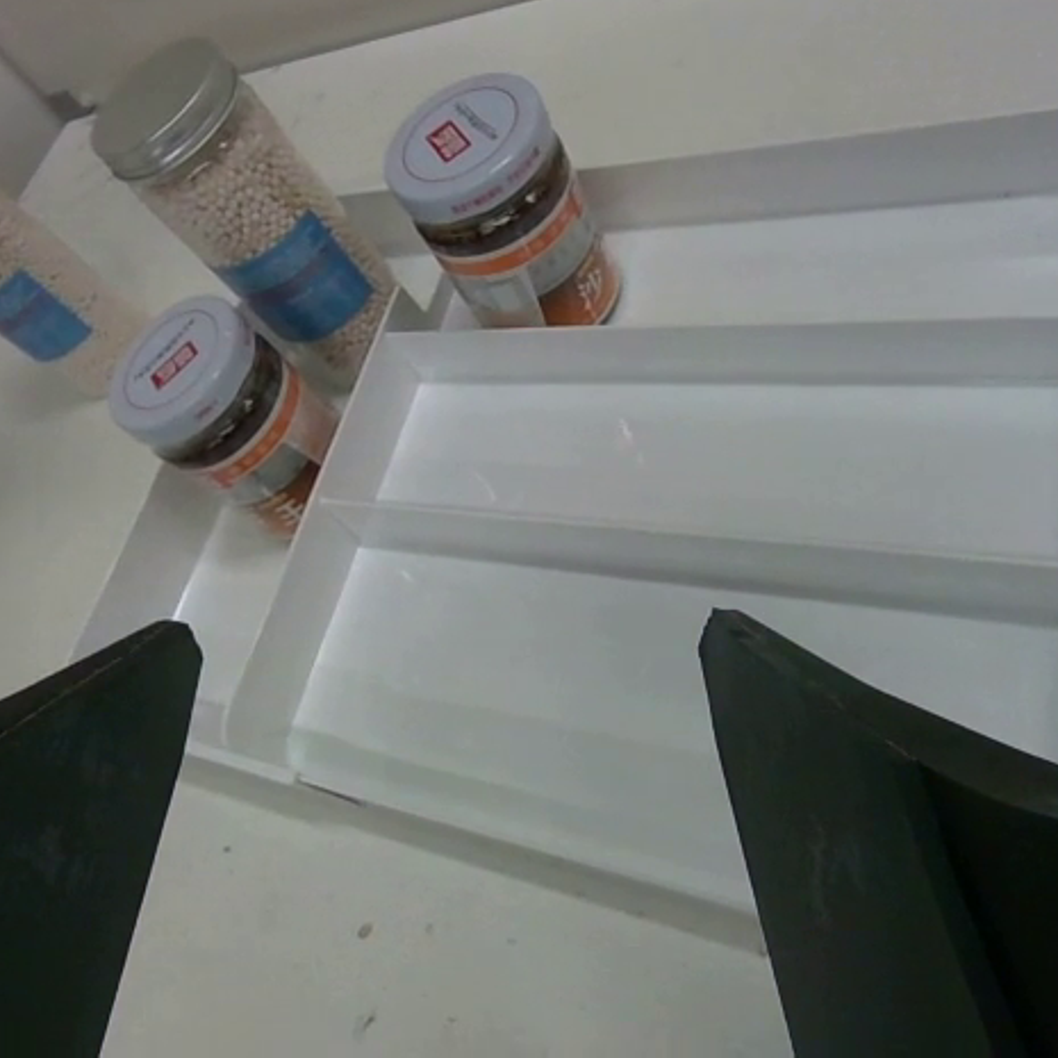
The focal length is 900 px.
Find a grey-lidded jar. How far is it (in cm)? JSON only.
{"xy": [187, 135], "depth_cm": 30.6}
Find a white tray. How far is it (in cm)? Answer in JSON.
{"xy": [895, 476], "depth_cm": 28.9}
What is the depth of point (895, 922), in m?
0.081
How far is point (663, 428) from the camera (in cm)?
33.6
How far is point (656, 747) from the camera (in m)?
0.282
